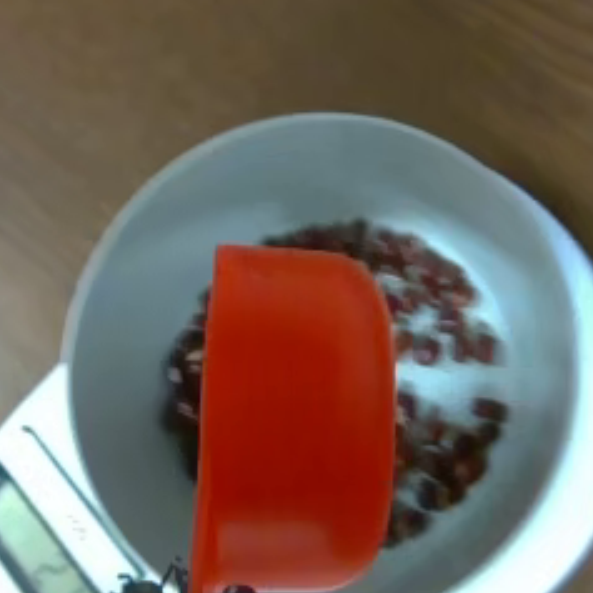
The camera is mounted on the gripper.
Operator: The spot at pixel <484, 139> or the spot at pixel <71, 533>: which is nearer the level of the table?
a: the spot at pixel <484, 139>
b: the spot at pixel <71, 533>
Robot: a: the spot at pixel <484, 139>
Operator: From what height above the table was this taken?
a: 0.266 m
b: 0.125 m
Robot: a: 0.266 m
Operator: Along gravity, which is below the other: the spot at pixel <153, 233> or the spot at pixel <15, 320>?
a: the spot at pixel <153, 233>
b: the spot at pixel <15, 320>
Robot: b: the spot at pixel <15, 320>
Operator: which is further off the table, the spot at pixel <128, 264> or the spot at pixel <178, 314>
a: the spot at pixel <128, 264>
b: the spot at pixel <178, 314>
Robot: a: the spot at pixel <128, 264>
